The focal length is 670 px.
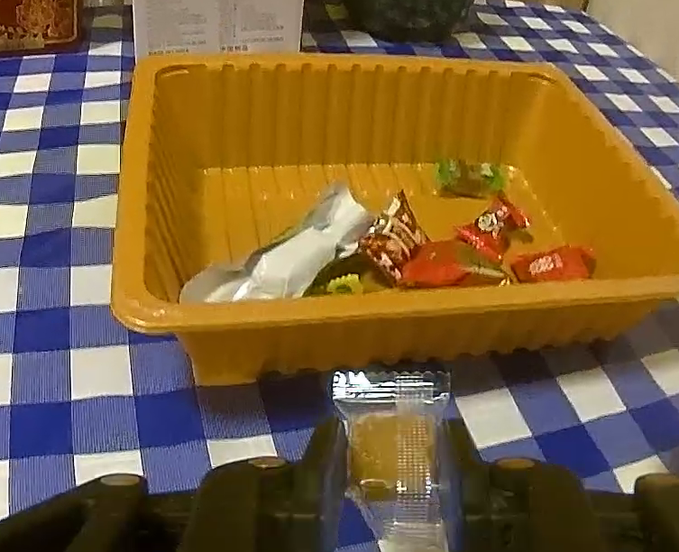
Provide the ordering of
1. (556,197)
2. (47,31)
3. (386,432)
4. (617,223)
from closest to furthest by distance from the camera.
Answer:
(386,432) < (617,223) < (556,197) < (47,31)

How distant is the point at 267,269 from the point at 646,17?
58.8 centimetres

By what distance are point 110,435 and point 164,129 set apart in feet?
0.552

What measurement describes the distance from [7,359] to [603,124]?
349mm

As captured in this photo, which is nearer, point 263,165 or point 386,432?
point 386,432

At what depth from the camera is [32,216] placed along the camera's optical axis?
349 millimetres

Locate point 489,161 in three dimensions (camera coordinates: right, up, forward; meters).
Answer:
(0.100, 0.077, 0.441)

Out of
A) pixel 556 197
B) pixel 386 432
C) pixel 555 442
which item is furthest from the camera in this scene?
pixel 556 197

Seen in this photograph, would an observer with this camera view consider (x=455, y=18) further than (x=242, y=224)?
Yes

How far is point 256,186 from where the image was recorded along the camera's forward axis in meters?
0.397

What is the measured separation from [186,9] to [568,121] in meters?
0.291

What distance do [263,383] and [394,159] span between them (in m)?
0.193

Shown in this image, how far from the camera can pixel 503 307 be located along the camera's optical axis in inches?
9.95

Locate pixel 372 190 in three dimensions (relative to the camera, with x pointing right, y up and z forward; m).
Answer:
(0.020, 0.052, 0.407)

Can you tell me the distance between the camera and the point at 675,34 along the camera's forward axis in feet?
2.046

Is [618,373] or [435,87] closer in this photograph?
[618,373]

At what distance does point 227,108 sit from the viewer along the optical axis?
388mm

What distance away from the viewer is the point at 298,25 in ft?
1.669

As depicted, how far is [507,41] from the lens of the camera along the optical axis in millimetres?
620

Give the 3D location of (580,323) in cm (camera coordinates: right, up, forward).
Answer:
(11.3, -2.2, 30.2)

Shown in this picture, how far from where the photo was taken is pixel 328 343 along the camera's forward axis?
27.3 centimetres

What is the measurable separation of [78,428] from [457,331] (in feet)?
0.544

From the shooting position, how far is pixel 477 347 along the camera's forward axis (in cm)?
30.6
